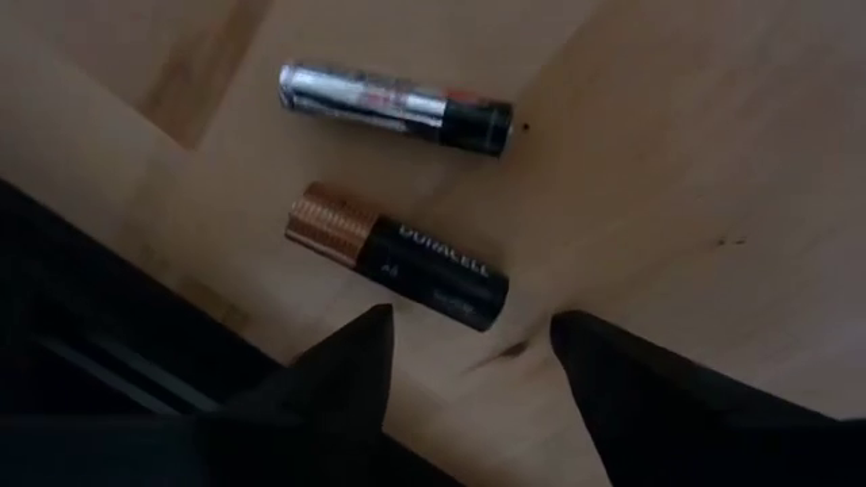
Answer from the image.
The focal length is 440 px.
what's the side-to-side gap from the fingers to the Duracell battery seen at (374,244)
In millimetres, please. left: 22 mm
